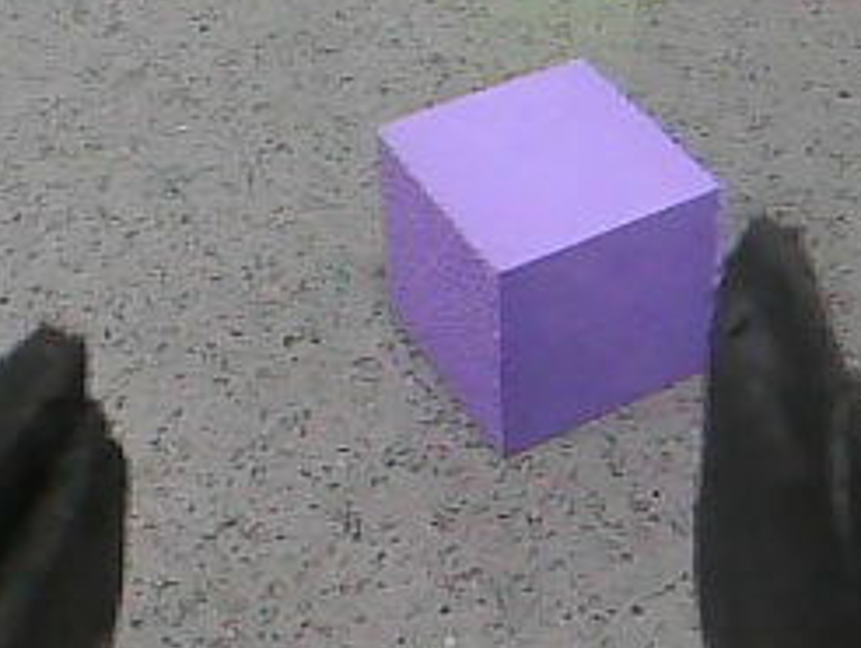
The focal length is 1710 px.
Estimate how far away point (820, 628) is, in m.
0.099
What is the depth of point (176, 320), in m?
0.449
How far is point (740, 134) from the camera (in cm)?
50.4
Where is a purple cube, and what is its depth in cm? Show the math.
Location: (551, 222)
Edge pixels: (490, 89), (623, 401)
Span in pixels = sqrt((623 - 490)^2 + (401 - 89)^2) = 339 px
Actual span: about 8.2 cm
Distance from the camera = focal length * actual span / span in pixels = 1710 * 8.2 / 339 = 41.4 cm
